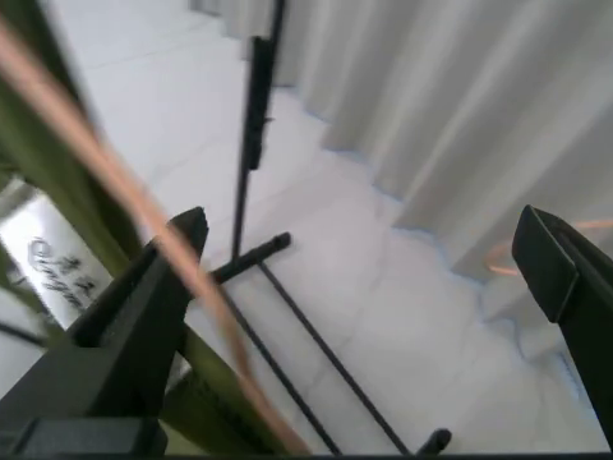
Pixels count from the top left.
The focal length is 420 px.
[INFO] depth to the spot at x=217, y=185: 1350 mm
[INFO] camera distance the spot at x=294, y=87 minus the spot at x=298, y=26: 216 mm
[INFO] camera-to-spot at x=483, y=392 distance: 1134 mm
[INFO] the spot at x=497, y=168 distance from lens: 1085 mm
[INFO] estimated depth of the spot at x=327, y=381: 1081 mm
